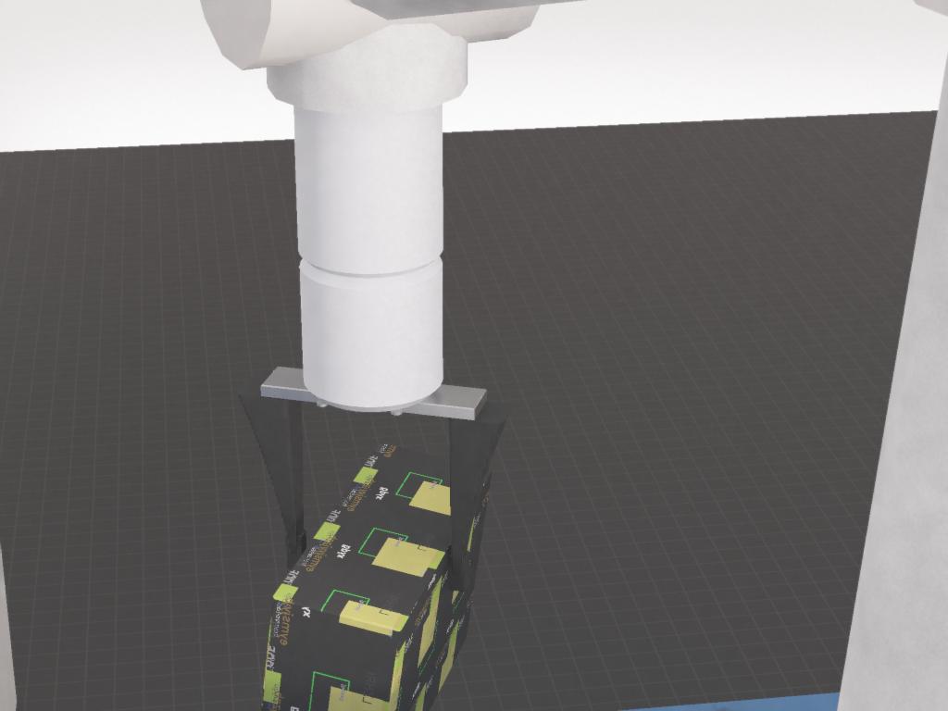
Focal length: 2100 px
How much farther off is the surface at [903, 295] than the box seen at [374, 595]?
Around 9.6 ft deeper.

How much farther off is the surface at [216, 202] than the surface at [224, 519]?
Around 4.2 ft deeper.

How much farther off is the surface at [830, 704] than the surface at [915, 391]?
Around 1.3 ft deeper.

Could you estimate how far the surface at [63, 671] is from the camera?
Maybe 8.7 ft.

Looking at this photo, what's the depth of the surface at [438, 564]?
About 3.1 ft.

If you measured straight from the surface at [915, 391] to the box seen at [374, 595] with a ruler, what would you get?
My estimate is 1.5 ft.

